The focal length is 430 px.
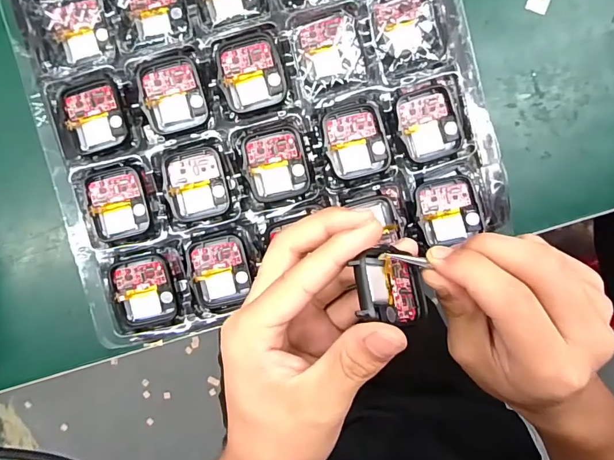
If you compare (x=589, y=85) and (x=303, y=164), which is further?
(x=589, y=85)

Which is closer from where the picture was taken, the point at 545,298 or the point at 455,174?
the point at 545,298

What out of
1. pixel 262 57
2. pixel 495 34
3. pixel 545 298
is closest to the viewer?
pixel 545 298

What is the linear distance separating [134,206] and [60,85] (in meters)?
0.09

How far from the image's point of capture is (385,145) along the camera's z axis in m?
0.26

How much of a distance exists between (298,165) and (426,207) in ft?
0.27

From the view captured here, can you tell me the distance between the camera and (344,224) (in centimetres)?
21.4

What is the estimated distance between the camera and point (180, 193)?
0.873 feet

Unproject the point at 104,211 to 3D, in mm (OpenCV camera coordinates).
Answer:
(-125, -12, 264)

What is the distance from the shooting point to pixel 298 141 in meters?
0.26

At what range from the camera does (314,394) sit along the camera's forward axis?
19.5cm

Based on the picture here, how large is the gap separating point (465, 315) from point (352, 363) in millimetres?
68

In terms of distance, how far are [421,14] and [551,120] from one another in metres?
0.14

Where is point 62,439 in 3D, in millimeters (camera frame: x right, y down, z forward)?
(-593, 508, 1041)

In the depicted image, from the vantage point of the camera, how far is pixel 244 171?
260 mm

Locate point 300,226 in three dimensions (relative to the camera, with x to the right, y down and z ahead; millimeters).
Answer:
(-3, -2, 223)

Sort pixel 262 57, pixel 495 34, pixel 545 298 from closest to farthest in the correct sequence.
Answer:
pixel 545 298
pixel 262 57
pixel 495 34

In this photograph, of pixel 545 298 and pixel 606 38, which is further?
pixel 606 38

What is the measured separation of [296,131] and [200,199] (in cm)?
7.3

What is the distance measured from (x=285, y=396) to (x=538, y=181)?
262 mm

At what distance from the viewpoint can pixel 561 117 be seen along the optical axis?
1.086ft

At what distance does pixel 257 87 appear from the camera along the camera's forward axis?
0.26m

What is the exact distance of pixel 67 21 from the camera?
26.9cm
